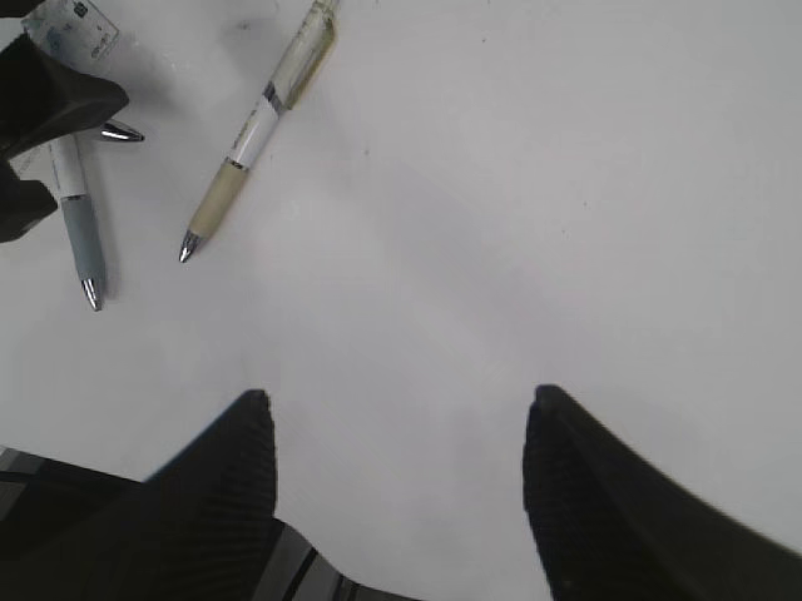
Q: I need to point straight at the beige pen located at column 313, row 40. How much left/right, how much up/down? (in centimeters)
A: 3.4 cm left, then 5.5 cm up
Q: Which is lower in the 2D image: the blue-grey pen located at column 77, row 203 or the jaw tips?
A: the jaw tips
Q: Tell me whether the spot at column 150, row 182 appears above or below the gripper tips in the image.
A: above
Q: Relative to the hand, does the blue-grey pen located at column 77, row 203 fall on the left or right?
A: left
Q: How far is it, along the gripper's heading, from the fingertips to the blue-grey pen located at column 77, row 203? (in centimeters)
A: approximately 18.6 cm
